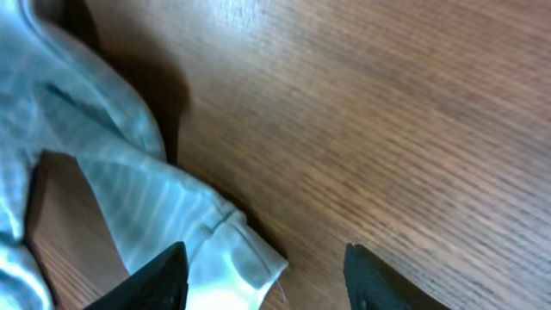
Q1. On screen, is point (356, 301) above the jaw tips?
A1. no

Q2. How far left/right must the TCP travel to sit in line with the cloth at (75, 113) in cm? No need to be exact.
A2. left by 10

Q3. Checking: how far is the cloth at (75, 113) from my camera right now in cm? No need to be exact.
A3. 14

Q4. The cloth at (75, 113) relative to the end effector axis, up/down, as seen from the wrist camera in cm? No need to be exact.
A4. up by 3

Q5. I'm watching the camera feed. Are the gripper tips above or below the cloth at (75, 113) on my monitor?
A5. below

